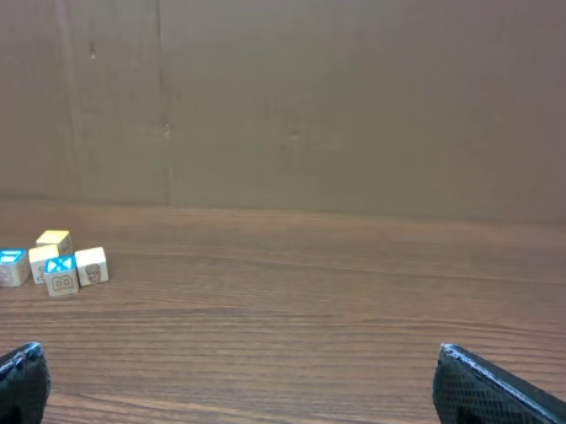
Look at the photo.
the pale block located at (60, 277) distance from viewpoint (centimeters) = 41.6
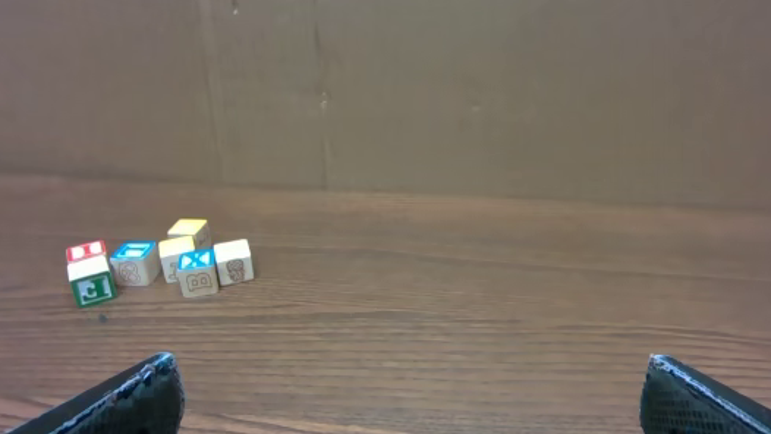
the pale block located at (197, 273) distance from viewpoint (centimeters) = 41.5
